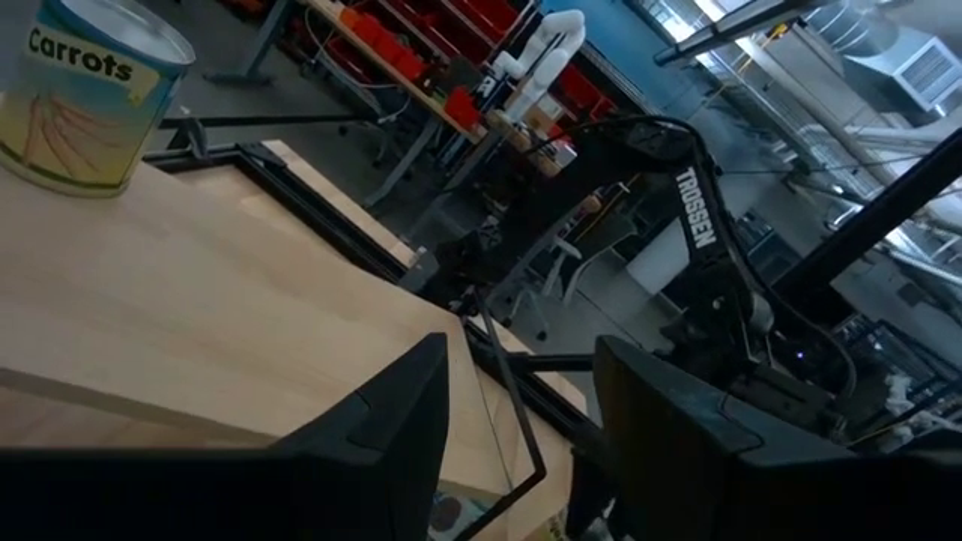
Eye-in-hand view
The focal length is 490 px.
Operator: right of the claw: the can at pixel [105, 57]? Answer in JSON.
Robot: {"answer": false}
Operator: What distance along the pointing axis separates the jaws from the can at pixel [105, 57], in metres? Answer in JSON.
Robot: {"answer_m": 0.169}
